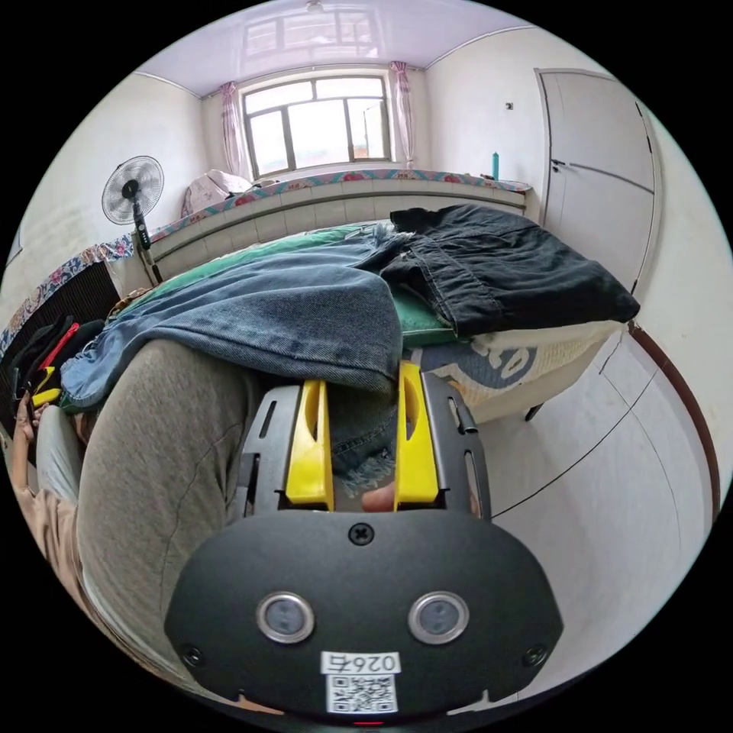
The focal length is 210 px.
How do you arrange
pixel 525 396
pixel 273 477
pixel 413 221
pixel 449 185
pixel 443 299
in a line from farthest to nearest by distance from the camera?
pixel 449 185
pixel 413 221
pixel 525 396
pixel 443 299
pixel 273 477

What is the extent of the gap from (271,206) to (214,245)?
61.8 cm

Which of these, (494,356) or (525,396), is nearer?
(494,356)

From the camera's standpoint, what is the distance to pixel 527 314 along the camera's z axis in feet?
0.67

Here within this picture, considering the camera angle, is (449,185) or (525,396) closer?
(525,396)

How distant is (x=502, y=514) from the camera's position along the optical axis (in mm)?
448

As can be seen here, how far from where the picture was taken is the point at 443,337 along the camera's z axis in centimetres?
25.0

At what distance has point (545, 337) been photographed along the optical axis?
0.746ft

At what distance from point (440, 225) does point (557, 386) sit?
20.49 inches

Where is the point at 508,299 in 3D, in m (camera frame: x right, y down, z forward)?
(0.166, -0.083, 0.212)

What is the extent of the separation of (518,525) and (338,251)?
93.7 cm

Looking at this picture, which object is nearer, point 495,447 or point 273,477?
point 273,477

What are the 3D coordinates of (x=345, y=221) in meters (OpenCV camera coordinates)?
(-0.192, -1.273, 1.578)

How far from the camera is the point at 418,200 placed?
155.5 centimetres

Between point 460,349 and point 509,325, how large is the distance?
69 mm

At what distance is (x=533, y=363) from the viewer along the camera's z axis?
0.28 m

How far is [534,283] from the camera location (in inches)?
8.60

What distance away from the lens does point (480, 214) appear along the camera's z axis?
43.9 cm

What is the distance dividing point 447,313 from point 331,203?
182.0 cm

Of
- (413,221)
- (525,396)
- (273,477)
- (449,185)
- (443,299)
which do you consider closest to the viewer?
(273,477)

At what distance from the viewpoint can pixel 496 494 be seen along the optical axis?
492 millimetres

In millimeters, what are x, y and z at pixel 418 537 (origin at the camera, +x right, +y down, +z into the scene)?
(13, 41, 43)

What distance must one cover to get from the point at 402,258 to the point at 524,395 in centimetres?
37.7
